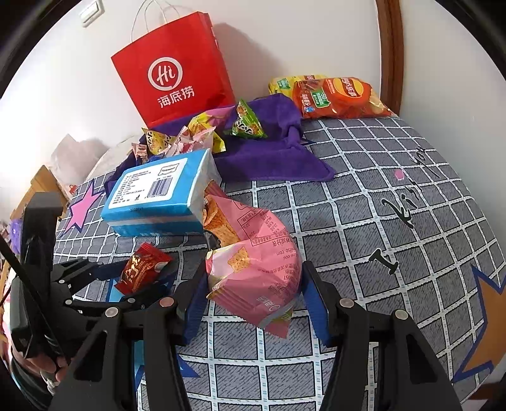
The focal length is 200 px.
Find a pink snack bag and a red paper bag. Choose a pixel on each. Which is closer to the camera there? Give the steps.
Pink snack bag: at (253, 274), depth ~ 8.9 cm
Red paper bag: at (173, 71), depth ~ 30.3 cm
Depths: 8.9 < 30.3
Answer: pink snack bag
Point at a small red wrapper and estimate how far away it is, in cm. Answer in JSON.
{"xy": [143, 268], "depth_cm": 17.8}
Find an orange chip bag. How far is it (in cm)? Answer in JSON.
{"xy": [340, 97], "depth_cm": 29.4}
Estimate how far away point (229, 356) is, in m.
0.13
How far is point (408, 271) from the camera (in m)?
0.13
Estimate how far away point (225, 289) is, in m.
0.09
